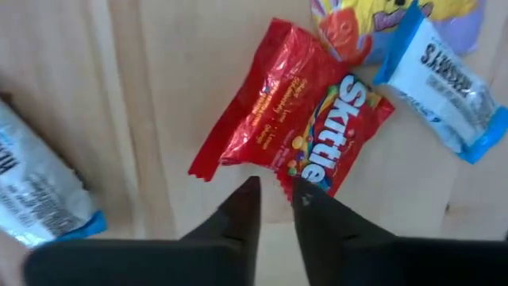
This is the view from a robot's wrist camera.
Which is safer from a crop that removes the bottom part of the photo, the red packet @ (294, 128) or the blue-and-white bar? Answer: the blue-and-white bar
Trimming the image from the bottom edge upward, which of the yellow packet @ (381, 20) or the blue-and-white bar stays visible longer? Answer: the yellow packet
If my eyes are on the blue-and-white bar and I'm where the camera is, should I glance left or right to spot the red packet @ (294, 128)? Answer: left
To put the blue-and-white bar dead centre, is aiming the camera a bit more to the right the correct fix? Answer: yes
